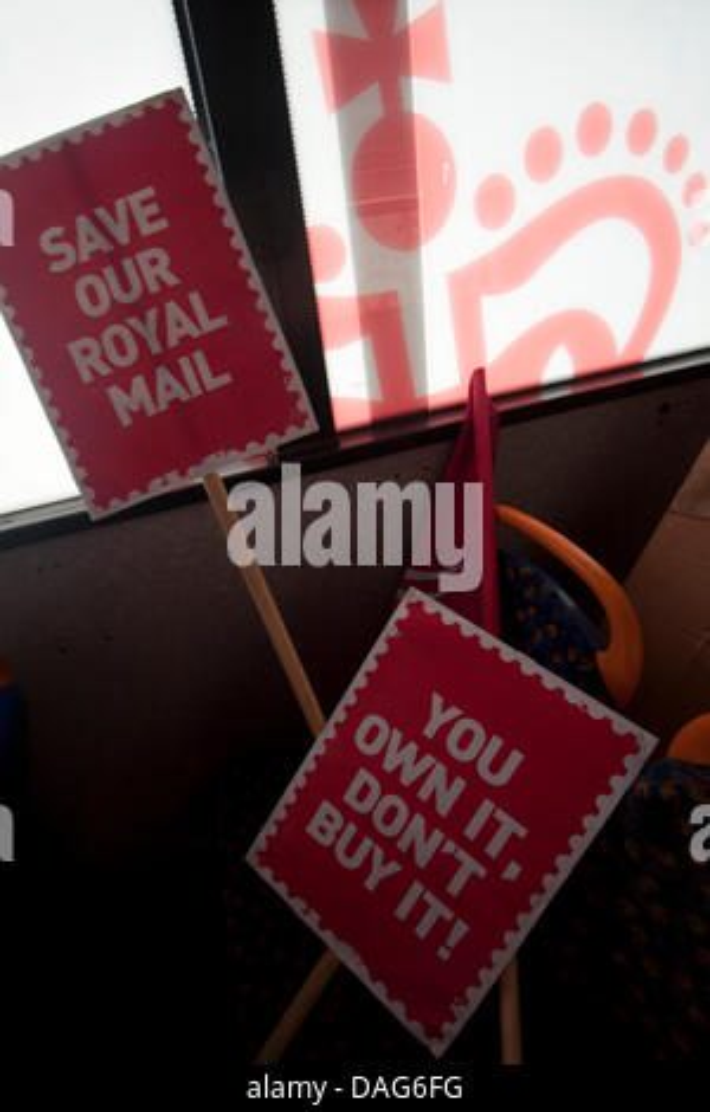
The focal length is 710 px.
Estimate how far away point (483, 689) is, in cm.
105.7
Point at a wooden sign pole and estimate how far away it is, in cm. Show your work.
Location: (315, 727)
Edge pixels: (211, 472), (505, 1063)
Apparent size = sqrt((505 - 211)^2 + (1063 - 472)^2) = 660 px
Actual size ≈ 109.9 cm
Depth = focal length * actual size / apparent size = 710 * 109.9 / 660 = 118.2 cm
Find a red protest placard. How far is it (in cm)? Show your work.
Location: (443, 815)
Edge pixels: (368, 985), (514, 654)
Apparent size = sqrt((514 - 368)^2 + (985 - 654)^2) = 362 px
Actual size ≈ 54.3 cm
Depth = focal length * actual size / apparent size = 710 * 54.3 / 362 = 106.5 cm
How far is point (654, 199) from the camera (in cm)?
187.3
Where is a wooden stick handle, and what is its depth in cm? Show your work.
Location: (268, 609)
Edge pixels: (209, 474), (318, 734)
Apparent size = sqrt((318 - 209)^2 + (734 - 474)^2) = 282 px
Actual size ≈ 47.7 cm
Depth = focal length * actual size / apparent size = 710 * 47.7 / 282 = 120.1 cm
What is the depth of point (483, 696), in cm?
105.6
